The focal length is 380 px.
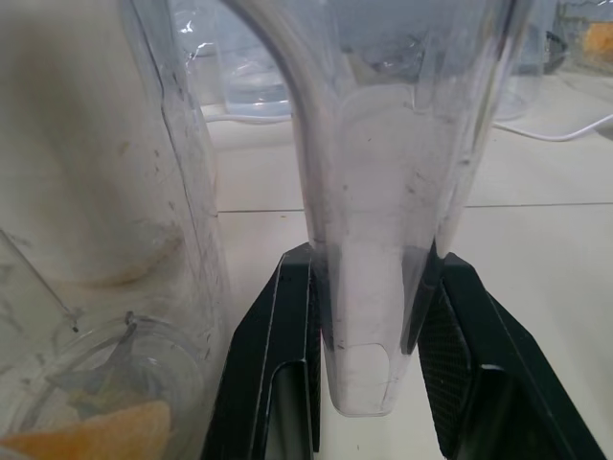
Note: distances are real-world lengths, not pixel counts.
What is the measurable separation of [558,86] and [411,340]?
473 mm

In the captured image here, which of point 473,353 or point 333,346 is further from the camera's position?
point 333,346

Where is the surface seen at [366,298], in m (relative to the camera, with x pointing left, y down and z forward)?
(-0.012, 0.013, 0.072)

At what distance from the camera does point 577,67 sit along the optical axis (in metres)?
0.458

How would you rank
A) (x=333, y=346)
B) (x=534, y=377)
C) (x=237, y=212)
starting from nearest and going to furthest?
(x=534, y=377)
(x=333, y=346)
(x=237, y=212)

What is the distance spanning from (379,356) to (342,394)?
0.022 meters

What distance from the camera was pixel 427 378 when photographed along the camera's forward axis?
77 millimetres

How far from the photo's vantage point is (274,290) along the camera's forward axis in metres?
0.071

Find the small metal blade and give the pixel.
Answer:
[91, 379]

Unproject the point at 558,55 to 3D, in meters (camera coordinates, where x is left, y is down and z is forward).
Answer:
(-0.313, -0.213, 0.456)

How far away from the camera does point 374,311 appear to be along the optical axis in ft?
0.242

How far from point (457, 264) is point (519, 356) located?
0.020 m

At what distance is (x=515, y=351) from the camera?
0.061 metres

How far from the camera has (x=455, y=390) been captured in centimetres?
6.3

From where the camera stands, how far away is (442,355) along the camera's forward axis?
0.224ft

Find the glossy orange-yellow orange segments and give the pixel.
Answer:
(106, 436)

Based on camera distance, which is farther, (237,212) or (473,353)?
(237,212)

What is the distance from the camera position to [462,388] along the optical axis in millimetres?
61
